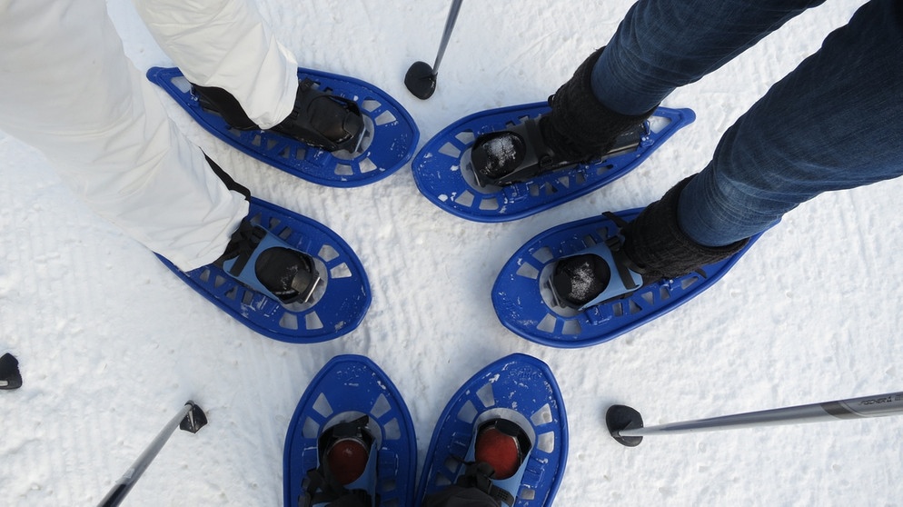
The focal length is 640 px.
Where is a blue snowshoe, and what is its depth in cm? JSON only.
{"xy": [537, 189], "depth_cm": 125.1}
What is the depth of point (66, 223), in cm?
122.0
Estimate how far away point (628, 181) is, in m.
1.291
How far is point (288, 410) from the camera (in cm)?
119.9
